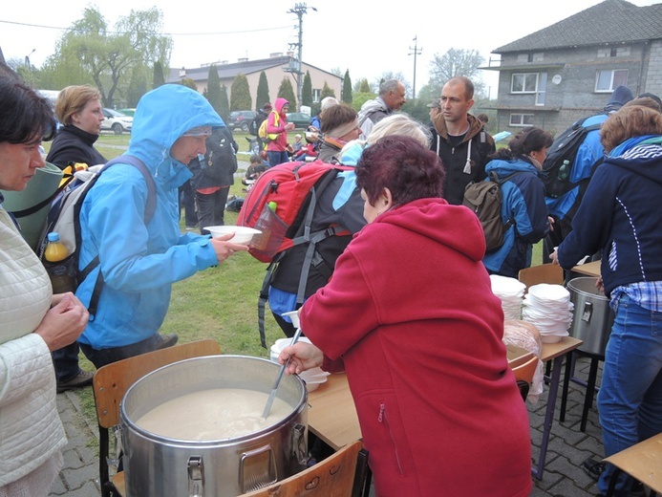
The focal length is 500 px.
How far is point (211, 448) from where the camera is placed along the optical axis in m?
1.29

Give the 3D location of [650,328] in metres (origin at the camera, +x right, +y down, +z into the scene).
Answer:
(1.53, 0.38, 2.39)

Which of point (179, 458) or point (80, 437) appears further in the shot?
point (80, 437)

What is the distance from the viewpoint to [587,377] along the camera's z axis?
4.16 meters

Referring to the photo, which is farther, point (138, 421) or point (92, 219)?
point (92, 219)

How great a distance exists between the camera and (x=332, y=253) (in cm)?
259

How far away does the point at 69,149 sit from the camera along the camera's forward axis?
371cm

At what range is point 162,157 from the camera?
2.30 meters

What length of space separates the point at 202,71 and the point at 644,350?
228ft

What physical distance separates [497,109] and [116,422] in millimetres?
33297

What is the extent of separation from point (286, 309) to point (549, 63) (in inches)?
1191

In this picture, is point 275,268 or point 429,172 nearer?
point 429,172

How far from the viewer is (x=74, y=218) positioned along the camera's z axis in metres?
2.36

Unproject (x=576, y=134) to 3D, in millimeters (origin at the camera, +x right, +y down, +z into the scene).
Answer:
(2179, -1013, 4414)

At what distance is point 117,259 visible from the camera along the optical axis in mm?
2033

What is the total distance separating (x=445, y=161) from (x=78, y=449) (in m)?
3.36

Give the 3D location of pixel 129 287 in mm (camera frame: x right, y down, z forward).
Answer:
(-845, 162, 2086)

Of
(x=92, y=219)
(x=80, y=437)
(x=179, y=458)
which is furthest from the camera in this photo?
(x=80, y=437)

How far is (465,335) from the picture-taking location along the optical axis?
1369 millimetres

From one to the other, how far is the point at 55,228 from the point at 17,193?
0.29 metres

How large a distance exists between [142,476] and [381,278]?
0.87m

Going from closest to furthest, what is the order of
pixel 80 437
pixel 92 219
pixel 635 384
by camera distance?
pixel 92 219 → pixel 635 384 → pixel 80 437

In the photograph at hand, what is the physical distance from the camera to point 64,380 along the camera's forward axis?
12.0 ft
